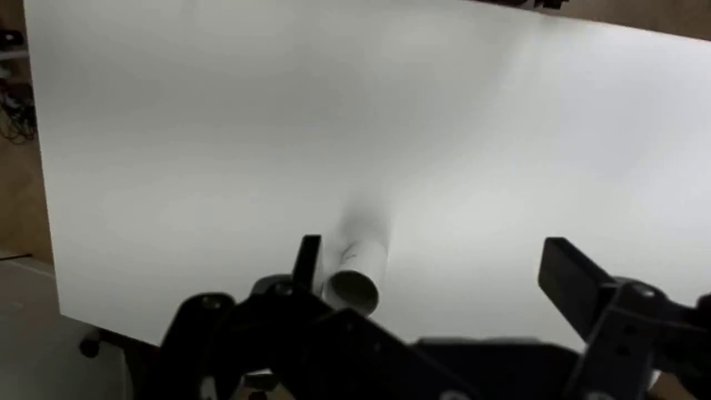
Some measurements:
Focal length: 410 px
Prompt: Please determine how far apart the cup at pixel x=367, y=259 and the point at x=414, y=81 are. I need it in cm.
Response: They're about 28.3 centimetres apart.

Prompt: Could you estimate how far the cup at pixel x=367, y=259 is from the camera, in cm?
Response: Maybe 65.1 centimetres.

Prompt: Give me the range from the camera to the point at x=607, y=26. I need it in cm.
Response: Roughly 53.4 centimetres.

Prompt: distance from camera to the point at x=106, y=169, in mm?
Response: I'd estimate 782 millimetres.

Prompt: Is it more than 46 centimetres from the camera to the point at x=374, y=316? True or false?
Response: True.

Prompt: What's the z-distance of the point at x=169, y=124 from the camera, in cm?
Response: About 72.0 centimetres.

